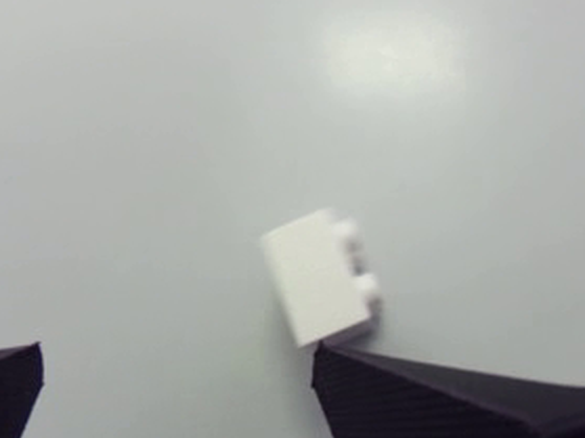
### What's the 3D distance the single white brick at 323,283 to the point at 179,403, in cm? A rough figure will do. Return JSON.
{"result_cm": 7}

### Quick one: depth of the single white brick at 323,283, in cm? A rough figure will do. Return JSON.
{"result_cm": 12}

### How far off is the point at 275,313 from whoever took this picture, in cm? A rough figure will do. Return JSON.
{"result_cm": 15}

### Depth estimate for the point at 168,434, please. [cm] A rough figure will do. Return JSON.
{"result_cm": 15}

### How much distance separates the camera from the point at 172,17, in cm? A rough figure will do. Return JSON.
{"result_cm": 21}

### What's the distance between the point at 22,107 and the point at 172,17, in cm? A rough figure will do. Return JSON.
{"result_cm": 9}

